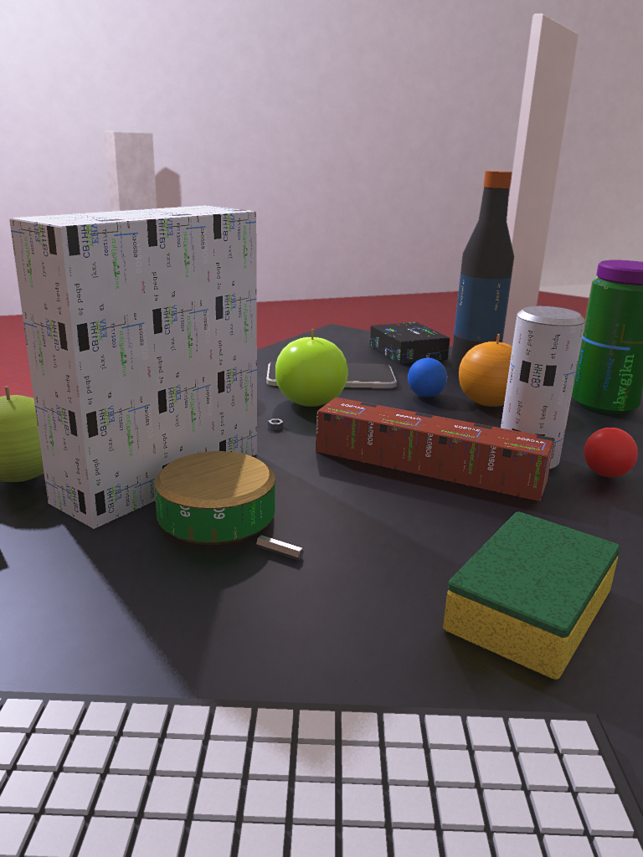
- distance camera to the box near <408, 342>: 85.9 centimetres
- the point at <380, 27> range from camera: 404.1 centimetres
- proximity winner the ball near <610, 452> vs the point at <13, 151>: the ball near <610, 452>
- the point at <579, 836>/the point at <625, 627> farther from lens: the point at <625, 627>
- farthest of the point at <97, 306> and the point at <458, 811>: the point at <97, 306>
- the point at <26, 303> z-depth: 45.0 centimetres
